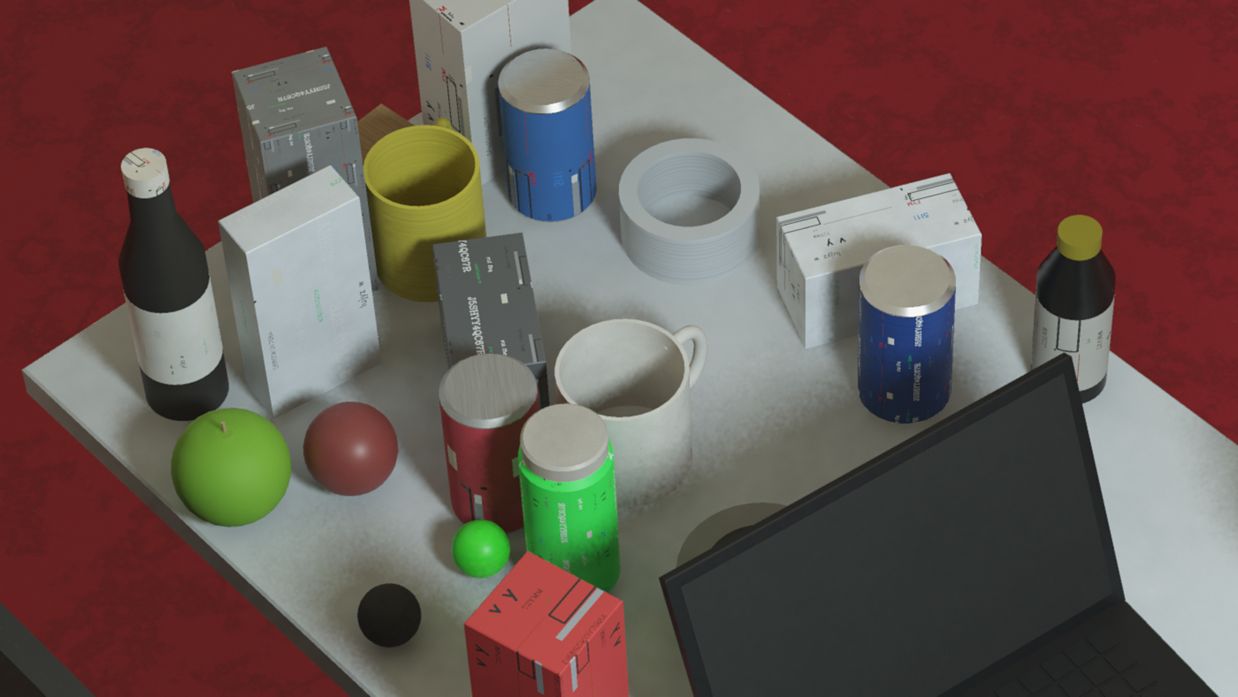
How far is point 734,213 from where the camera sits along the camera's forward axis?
8.779 ft

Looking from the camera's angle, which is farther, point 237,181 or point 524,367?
point 237,181

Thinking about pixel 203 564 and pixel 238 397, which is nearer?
pixel 238 397

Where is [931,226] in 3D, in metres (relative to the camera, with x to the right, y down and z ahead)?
(0.221, -0.086, 2.623)

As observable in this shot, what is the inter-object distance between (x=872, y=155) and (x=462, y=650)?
1586mm

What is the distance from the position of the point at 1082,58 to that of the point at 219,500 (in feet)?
5.827

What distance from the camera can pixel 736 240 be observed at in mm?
2678

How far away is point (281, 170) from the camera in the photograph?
8.473 feet

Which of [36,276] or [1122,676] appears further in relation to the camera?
[36,276]

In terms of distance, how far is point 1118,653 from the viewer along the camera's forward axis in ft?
8.034

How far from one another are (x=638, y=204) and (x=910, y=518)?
0.424 metres

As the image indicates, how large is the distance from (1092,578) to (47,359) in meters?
0.771

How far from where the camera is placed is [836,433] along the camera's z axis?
8.526ft

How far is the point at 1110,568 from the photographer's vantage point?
246.4 cm

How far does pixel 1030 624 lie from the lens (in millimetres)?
2443

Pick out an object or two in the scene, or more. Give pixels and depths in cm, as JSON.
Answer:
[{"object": "ball", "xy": [480, 548], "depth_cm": 249.8}, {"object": "can", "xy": [905, 333], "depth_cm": 252.4}]

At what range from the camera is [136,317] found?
2559mm

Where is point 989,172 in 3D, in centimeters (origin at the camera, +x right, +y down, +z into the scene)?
(39.4, -18.7, 394.8)
